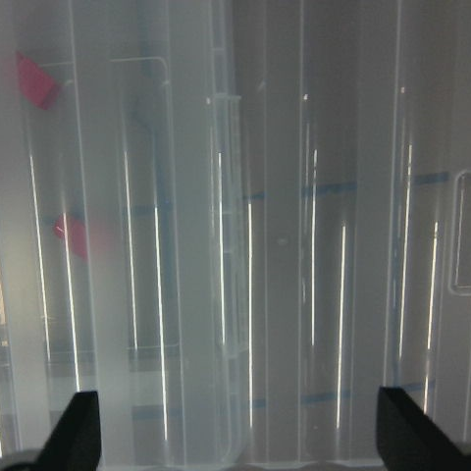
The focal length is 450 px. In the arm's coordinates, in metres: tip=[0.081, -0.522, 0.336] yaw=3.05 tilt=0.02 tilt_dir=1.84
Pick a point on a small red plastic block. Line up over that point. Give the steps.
Small red plastic block: at (37, 85)
Going straight down, the gripper lands at: (218, 292)
Gap right in the image ≈ -0.119 m
Gap up in the image ≈ 0.143 m
Image right, in the arm's axes = (cos(yaw), sin(yaw)) = (cos(3.05), sin(3.05)) = (-0.996, 0.091)
Image up, in the arm's axes = (-sin(yaw), cos(yaw)) = (-0.091, -0.996)
Move = gap right × image right + gap up × image up = -0.119 × (-0.996, 0.091) + 0.143 × (-0.091, -0.996) = (0.106, -0.153) m
New position = tip + move = (0.081, -0.522) + (0.106, -0.153) = (0.187, -0.675) m
Distance to move = √(0.106² + (-0.153)²) = 0.186 m
Lined up already (within 0.02 m)? 0.186 ≥ 0.02, so no
